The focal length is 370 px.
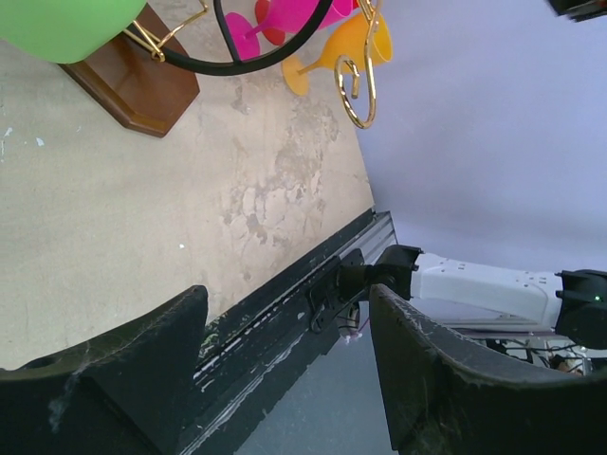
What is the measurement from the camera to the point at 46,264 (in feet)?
1.004

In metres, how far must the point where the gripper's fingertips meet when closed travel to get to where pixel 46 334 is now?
0.264

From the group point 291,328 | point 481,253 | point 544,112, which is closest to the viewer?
point 291,328

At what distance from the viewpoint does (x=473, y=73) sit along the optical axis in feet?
2.288

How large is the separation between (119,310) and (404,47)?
707mm

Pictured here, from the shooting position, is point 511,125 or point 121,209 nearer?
point 121,209

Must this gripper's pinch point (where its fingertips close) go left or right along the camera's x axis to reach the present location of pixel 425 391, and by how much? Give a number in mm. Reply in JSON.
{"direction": "right", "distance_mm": 34}

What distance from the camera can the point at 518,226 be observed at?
750 mm

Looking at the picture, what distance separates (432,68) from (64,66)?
64.2 cm

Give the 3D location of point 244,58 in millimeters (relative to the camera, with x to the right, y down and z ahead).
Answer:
(-94, -254, 540)

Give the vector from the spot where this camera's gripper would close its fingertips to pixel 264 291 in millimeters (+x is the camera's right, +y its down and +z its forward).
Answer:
(-54, 61, 371)

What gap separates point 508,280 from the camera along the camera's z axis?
1.635ft

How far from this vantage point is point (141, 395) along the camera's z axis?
0.280 ft

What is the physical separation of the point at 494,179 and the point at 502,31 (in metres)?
0.270

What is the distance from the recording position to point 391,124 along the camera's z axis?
815 millimetres

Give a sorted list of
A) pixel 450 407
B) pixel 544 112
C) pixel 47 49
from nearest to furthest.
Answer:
pixel 450 407
pixel 47 49
pixel 544 112

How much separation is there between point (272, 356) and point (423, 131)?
1.838 ft

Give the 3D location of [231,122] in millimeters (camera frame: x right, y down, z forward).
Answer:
(-106, -149, 508)

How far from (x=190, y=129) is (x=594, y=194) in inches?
27.59

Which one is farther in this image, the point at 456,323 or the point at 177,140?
the point at 456,323

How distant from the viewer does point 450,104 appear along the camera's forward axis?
2.417ft

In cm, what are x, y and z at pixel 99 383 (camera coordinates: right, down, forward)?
(-3.9, 2.8, 6.7)

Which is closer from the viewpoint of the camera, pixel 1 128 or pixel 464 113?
pixel 1 128

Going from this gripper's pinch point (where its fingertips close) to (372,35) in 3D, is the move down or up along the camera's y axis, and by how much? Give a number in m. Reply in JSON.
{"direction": "up", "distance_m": 0.168}

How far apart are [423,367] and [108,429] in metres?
0.066

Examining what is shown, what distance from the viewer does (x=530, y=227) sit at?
739 millimetres

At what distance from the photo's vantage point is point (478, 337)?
84.3cm
